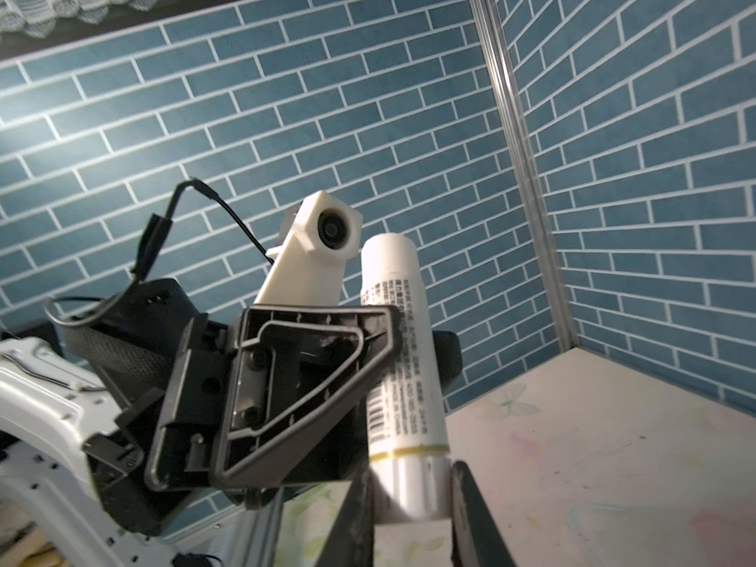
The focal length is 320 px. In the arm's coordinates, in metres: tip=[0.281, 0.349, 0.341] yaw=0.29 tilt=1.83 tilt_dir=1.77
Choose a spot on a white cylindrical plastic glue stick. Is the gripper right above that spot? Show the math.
White cylindrical plastic glue stick: pixel (406, 414)
Going straight down, the gripper lands at: (405, 480)
Gap right in the picture ≈ 0.005 m
Gap up in the picture ≈ 0.004 m
Picture right, in the arm's axes = (cos(yaw), sin(yaw)) = (cos(0.29), sin(0.29)) = (0.958, 0.286)
Picture up, in the arm's axes = (-sin(yaw), cos(yaw)) = (-0.286, 0.958)
Move = gap right × picture right + gap up × picture up = 0.005 × (0.958, 0.286) + 0.004 × (-0.286, 0.958) = (0.004, 0.005) m
Goal = tip + move = (0.281, 0.349) + (0.004, 0.005) = (0.285, 0.354) m
Length of the move = √(0.004² + 0.005²) = 0.006 m
Lined up (within 0.02 m)? 0.006 < 0.02, so yes
